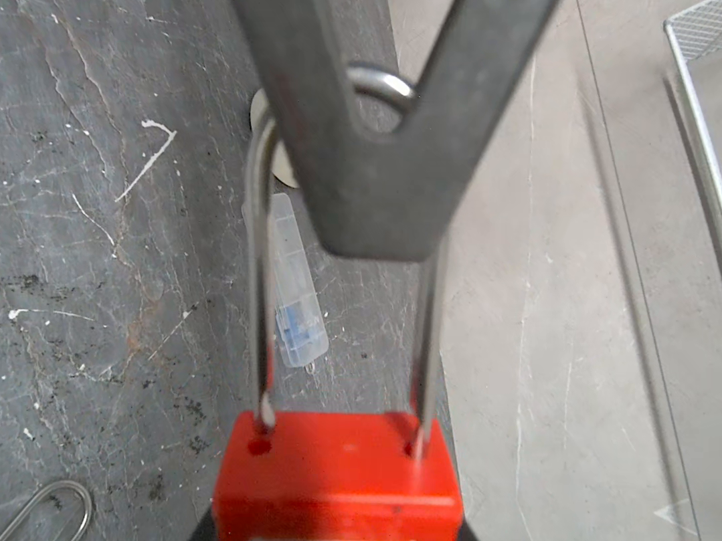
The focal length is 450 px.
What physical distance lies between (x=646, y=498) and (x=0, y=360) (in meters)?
0.570

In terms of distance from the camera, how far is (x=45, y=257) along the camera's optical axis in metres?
0.220

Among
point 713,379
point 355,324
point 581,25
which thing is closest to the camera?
point 355,324

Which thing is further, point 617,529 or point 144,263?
point 617,529

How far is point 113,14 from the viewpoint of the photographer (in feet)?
0.900

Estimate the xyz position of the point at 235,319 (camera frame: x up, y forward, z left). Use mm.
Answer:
(-32, 315, 90)

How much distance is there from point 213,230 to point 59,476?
0.162m

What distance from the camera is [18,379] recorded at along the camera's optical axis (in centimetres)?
20.2

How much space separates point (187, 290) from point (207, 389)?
61 mm

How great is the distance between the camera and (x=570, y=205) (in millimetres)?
536

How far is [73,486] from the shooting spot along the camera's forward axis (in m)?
0.205

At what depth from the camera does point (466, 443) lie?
57.8 centimetres

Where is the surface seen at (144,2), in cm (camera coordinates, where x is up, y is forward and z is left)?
(17.2, 29.6, 14.9)

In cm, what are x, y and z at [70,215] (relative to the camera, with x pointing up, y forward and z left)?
(2.8, 23.3, 15.7)

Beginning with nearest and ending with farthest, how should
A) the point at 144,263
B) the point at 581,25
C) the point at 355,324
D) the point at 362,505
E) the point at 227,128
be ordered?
the point at 362,505 → the point at 144,263 → the point at 227,128 → the point at 355,324 → the point at 581,25

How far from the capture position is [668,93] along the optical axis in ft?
1.624

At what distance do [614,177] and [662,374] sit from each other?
0.658 ft

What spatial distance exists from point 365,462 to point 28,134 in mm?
246

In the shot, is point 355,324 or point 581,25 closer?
point 355,324

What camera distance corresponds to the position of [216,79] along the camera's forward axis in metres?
0.340

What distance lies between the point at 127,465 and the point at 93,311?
79 mm

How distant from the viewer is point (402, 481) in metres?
0.075

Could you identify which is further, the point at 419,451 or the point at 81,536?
the point at 81,536
